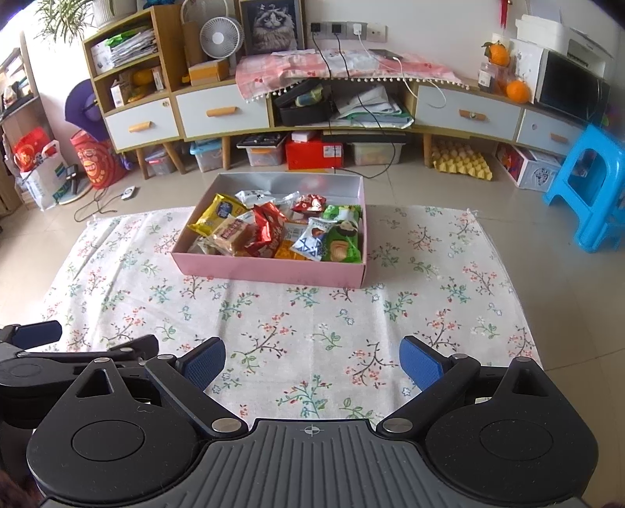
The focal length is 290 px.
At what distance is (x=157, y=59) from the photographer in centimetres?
85.6

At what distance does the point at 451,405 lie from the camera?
0.209 feet

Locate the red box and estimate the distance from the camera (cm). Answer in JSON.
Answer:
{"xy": [315, 153], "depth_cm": 108.8}

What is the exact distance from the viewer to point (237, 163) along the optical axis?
1.202 metres

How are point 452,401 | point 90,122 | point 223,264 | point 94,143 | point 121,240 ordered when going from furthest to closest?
point 94,143 > point 90,122 > point 121,240 > point 223,264 > point 452,401

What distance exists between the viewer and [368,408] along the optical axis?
264 millimetres

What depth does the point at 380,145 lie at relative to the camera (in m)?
1.064

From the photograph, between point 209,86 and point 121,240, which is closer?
point 121,240

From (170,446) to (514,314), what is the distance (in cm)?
39.7

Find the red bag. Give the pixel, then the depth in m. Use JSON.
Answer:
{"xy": [95, 166], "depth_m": 1.133}

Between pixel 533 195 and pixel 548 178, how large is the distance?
0.132 meters

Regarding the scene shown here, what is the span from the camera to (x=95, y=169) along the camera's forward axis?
1.142m

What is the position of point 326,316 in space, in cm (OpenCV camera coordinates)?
(1.5, 5.5, 33.7)

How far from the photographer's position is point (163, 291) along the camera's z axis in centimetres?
36.6

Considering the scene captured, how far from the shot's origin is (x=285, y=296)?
1.176 feet

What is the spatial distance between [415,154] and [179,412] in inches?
52.15

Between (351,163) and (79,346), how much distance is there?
111.4 centimetres

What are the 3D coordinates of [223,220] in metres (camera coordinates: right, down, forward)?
(-0.123, -0.067, 0.384)

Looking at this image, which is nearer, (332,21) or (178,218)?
(178,218)
